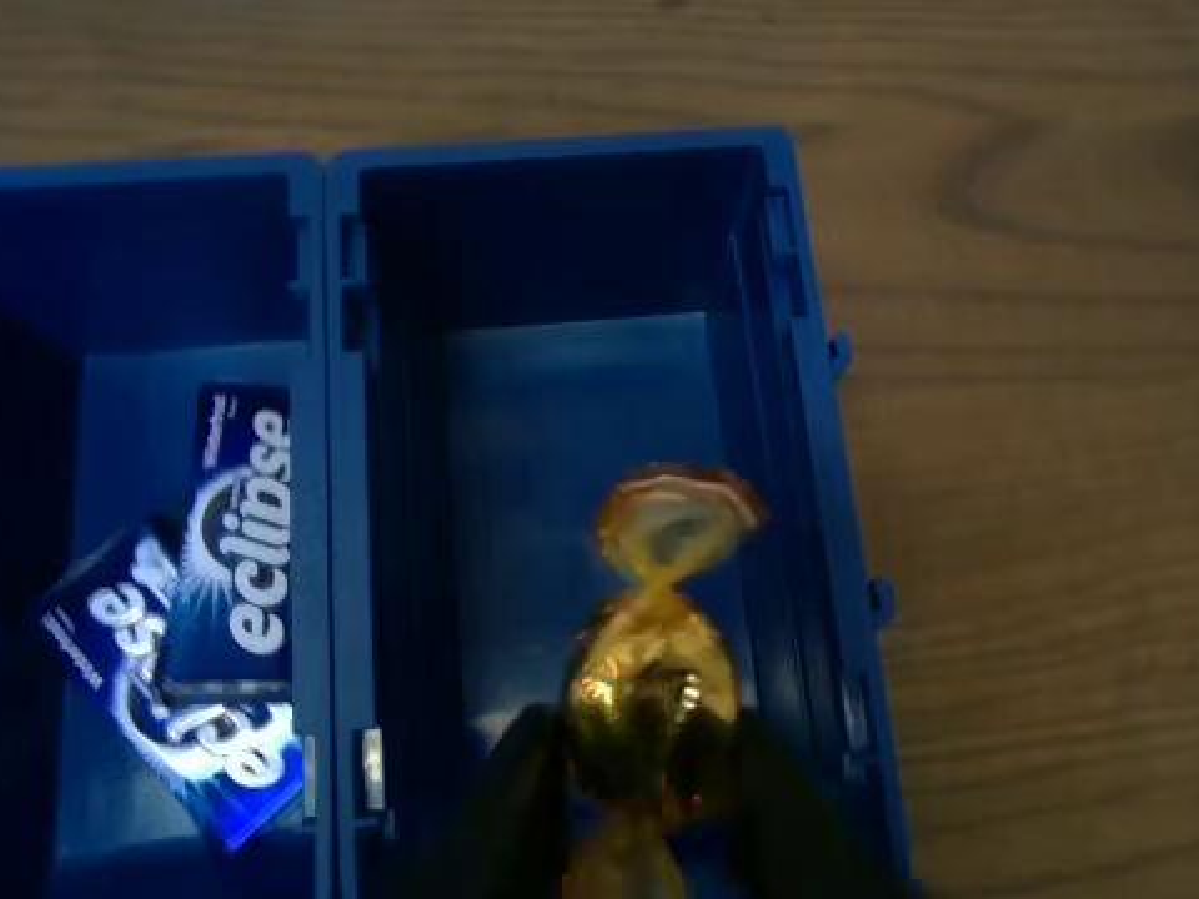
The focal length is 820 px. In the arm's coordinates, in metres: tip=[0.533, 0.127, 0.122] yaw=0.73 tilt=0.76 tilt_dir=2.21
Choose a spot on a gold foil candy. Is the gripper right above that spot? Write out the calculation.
Gold foil candy: pixel (660, 675)
Where the gripper would land: (659, 708)
Offset right in the image ≈ 0.000 m
Offset up in the image ≈ 0.004 m
Image right, in the arm's axes = (cos(yaw), sin(yaw)) = (cos(0.73), sin(0.73)) = (0.745, 0.667)
Image up, in the arm's axes = (-sin(yaw), cos(yaw)) = (-0.667, 0.745)
Move = offset right * image right + offset up * image up = 0.000 * (0.745, 0.667) + 0.004 * (-0.667, 0.745) = (-0.003, 0.003) m
Goal = tip + move = (0.533, 0.127) + (-0.003, 0.003) = (0.530, 0.130) m
Distance to move = sqrt((-0.003)^2 + 0.003^2) = 0.004 m
Lined up (within 0.02 m)? 0.004 < 0.02, so yes
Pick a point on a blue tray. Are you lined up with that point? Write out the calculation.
Blue tray: pixel (800, 375)
Where the gripper would land: (659, 708)
Offset right in the image ≈ 0.032 m
Offset up in the image ≈ 0.064 m
Image right, in the arm's axes = (cos(yaw), sin(yaw)) = (cos(0.73), sin(0.73)) = (0.745, 0.667)
Image up, in the arm's axes = (-sin(yaw), cos(yaw)) = (-0.667, 0.745)
Move = offset right * image right + offset up * image up = 0.032 * (0.745, 0.667) + 0.064 * (-0.667, 0.745) = (-0.019, 0.069) m
Goal = tip + move = (0.533, 0.127) + (-0.019, 0.069) = (0.514, 0.196) m
Distance to move = sqrt((-0.019)^2 + 0.069^2) = 0.072 m
Lined up (within 0.02 m)? 0.072 >= 0.02, so no
